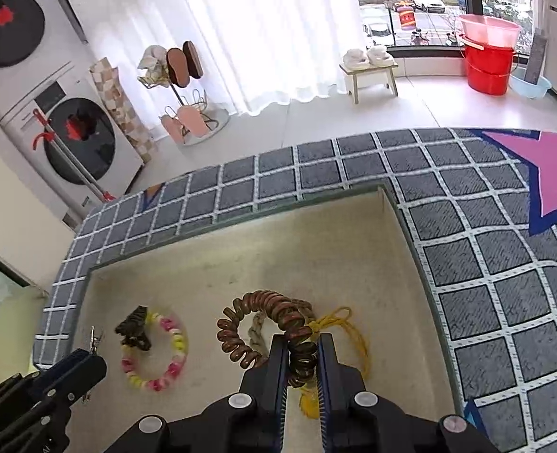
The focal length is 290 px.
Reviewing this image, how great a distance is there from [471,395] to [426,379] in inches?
1.22

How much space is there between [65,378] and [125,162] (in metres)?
1.72

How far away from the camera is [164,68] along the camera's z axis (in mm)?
1390

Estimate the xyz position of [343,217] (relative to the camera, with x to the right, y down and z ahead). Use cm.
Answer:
(4.7, -0.7, 21.1)

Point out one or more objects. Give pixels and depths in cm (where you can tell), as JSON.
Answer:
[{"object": "brown spiral hair tie", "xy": [255, 307]}, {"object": "tray", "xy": [192, 278], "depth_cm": 23.8}, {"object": "yellow cord", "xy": [350, 326]}, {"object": "grey grid rug", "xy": [521, 302], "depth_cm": 14.1}]

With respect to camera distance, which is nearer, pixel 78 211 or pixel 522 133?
pixel 522 133

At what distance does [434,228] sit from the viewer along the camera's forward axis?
201 mm

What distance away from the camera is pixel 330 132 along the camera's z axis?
4.402 ft

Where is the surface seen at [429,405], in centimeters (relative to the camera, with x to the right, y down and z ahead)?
(8.4, 9.7, 12.4)

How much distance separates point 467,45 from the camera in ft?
3.74

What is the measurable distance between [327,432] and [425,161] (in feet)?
0.83

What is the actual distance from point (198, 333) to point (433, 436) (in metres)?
0.18

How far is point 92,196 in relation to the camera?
1.31 m

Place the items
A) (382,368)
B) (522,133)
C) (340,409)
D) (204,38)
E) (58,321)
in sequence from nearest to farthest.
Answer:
(340,409) < (382,368) < (522,133) < (58,321) < (204,38)

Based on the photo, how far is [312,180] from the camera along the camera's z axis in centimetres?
27.4

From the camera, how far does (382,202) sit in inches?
7.80

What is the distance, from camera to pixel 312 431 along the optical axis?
135 mm

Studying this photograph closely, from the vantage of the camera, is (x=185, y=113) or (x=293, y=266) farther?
(x=185, y=113)
